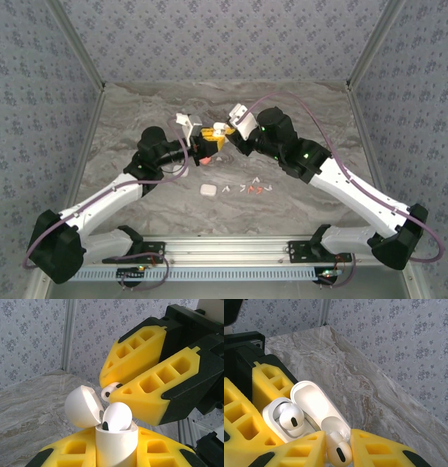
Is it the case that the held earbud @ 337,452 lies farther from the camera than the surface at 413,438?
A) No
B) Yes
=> A
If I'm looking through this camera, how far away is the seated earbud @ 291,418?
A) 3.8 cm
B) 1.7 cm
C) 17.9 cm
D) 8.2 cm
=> D
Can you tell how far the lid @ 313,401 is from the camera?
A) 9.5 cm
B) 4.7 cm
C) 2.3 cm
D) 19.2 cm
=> A
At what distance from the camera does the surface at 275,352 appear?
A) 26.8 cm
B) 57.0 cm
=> B
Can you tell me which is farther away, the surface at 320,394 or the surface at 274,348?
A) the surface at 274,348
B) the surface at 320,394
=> A
